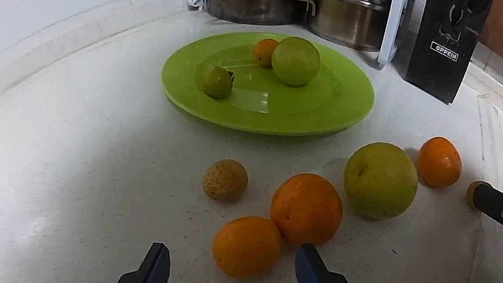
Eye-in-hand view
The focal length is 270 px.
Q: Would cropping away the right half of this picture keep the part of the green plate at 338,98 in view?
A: No
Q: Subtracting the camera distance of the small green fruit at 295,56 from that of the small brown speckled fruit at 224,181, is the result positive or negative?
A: Negative
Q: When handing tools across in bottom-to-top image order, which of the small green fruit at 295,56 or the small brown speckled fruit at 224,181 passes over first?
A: The small brown speckled fruit
